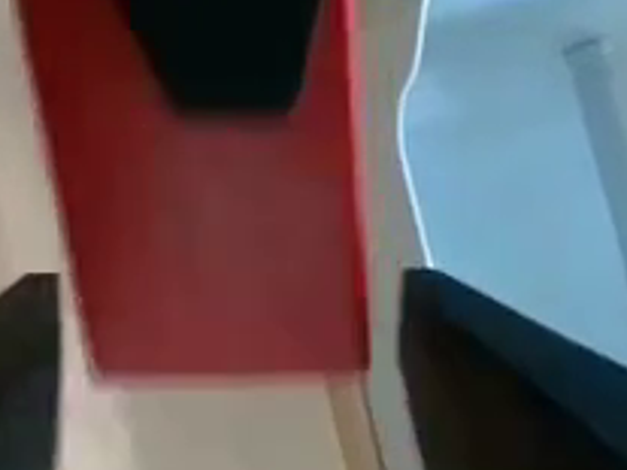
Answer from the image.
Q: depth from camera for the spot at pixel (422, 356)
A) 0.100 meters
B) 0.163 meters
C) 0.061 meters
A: A
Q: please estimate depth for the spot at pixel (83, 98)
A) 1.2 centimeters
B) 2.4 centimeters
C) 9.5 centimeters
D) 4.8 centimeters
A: C
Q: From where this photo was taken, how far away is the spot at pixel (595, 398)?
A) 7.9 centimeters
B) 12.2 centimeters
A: A
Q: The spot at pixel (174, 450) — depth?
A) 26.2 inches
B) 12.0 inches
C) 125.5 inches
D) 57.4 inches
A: B
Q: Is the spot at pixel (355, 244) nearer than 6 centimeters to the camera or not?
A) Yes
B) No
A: B
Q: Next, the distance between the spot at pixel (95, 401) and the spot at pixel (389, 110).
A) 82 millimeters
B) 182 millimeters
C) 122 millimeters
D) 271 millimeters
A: C
